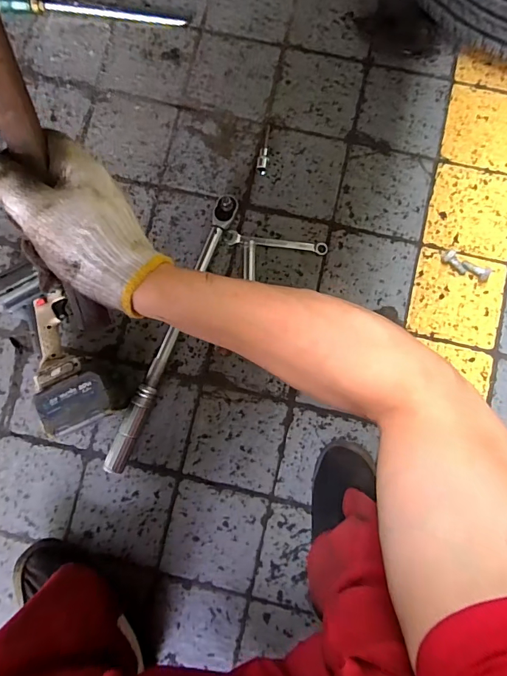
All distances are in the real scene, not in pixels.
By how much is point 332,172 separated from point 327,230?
106mm

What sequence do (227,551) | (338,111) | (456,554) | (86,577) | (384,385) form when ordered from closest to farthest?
1. (456,554)
2. (384,385)
3. (86,577)
4. (227,551)
5. (338,111)

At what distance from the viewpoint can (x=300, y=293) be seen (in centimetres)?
31.0

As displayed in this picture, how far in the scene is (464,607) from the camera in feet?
0.63

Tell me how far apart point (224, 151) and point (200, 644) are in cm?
81.3

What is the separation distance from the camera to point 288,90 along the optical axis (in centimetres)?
72.5

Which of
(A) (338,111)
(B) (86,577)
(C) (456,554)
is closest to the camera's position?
(C) (456,554)

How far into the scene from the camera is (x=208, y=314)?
31.5 centimetres

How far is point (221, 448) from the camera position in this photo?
2.177ft

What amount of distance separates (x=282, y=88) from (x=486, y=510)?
74.3 cm

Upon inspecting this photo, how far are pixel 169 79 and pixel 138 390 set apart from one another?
55.9 cm

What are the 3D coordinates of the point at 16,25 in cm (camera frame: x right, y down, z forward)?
(-43.5, -57.4, 74.6)

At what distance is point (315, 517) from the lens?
624mm

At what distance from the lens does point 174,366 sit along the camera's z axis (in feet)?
2.24

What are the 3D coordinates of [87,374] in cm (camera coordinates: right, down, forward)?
(-24.7, 5.5, 60.4)

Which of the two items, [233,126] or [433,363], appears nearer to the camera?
[433,363]

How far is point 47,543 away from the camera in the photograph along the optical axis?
636 mm

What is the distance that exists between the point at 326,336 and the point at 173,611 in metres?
0.58

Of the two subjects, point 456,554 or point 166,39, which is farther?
point 166,39

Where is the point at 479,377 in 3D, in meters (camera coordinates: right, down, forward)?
(0.373, 0.065, 0.669)

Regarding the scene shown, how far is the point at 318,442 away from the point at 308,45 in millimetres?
703

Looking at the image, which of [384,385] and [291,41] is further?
[291,41]

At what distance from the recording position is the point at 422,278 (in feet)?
2.25
